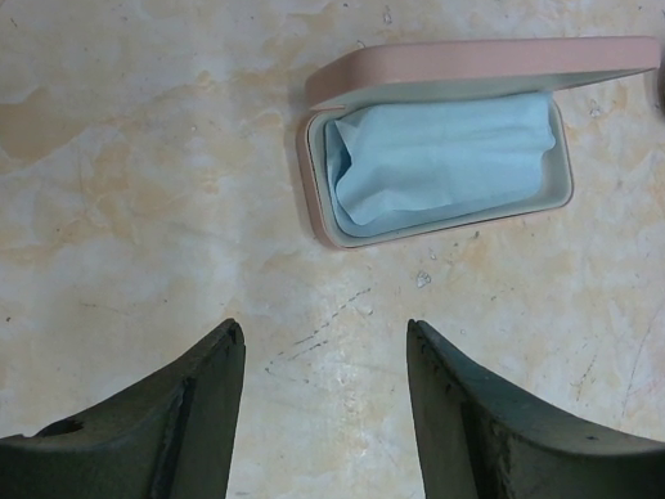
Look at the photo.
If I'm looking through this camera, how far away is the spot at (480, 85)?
Its depth is about 22.0 cm.

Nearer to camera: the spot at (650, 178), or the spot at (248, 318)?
Should be the spot at (248, 318).

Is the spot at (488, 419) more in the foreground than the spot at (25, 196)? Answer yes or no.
Yes.

